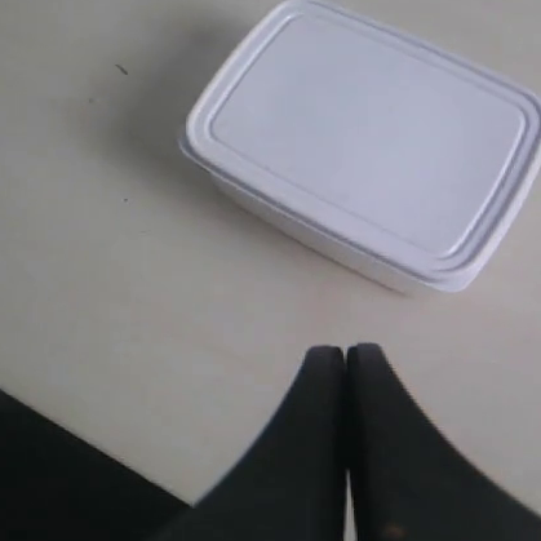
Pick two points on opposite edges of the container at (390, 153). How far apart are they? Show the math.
Physical size ~ 19.0 cm
Edges: (221, 69), (514, 216)
Apparent size = sqrt((514 - 221)**2 + (216 - 69)**2) = 328 px
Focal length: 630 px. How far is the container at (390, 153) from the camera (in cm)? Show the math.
Distance from the camera = focal length * physical size / apparent size = 630 * 19.0 / 328 = 36.5 cm
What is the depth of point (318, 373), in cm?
10.3
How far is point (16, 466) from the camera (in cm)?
35.5
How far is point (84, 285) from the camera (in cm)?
39.4
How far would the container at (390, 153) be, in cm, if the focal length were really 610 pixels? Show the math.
Distance from the camera = focal length * physical size / apparent size = 610 * 19.0 / 328 = 35.3 cm
